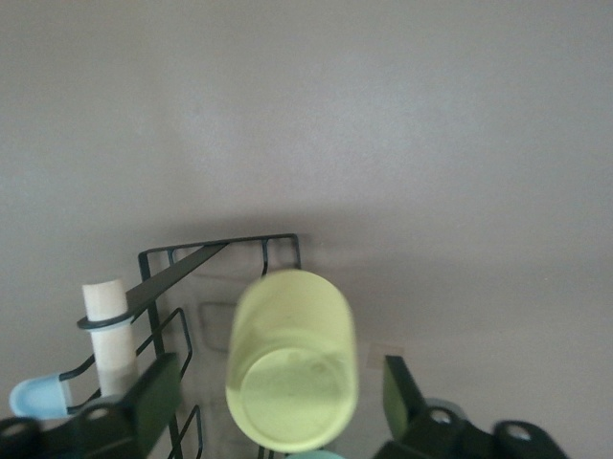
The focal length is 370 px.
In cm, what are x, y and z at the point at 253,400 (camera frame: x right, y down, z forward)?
(-2.3, 7.1, 15.5)

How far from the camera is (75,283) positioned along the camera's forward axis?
31.7 cm

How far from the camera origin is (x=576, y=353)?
12.35 inches

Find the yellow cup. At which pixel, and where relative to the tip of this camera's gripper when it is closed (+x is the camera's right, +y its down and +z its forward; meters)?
(291,359), offset (0.004, -0.007, -0.011)

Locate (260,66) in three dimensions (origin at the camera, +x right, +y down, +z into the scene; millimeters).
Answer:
(-38, -129, 290)

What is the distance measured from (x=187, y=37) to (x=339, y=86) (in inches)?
4.93

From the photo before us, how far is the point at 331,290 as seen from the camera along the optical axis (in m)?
0.21

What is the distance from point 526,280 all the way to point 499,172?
0.09 metres

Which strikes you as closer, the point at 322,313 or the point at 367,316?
the point at 322,313

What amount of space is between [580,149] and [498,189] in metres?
0.07

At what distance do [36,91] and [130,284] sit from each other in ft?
0.57

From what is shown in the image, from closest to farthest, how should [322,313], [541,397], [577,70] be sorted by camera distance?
[322,313], [577,70], [541,397]

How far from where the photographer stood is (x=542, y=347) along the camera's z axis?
0.31 metres

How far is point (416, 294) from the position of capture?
31.0 cm

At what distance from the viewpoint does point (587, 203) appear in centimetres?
29.7

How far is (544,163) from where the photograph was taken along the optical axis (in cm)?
29.4

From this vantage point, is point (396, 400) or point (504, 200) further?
point (504, 200)

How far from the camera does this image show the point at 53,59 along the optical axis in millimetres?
293
